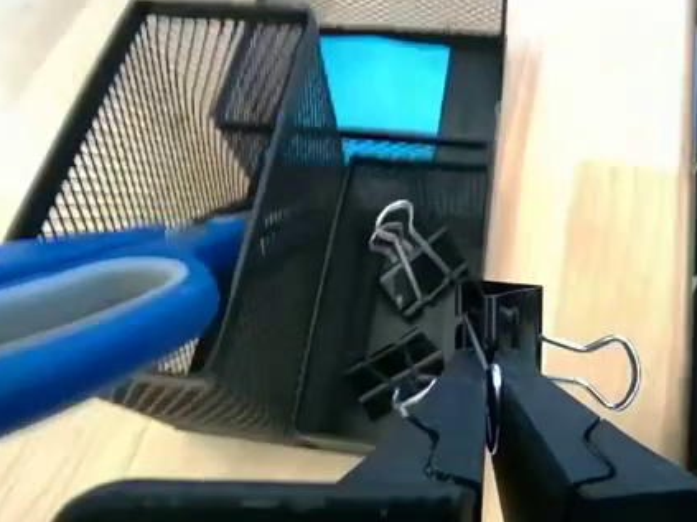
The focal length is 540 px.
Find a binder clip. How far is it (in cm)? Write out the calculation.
Position in the image: (427, 264)
Endpoints: (379, 277), (441, 227)
Size in the image = √((441 - 379)² + (277 - 227)²) = 80 px
Actual size ≈ 3.3 cm
Distance from the camera = focal length · actual size / size in the image = 540 · 3.3 / 80 = 22.3 cm
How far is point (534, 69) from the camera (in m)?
0.27
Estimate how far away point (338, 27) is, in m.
0.29
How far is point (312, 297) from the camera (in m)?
0.20
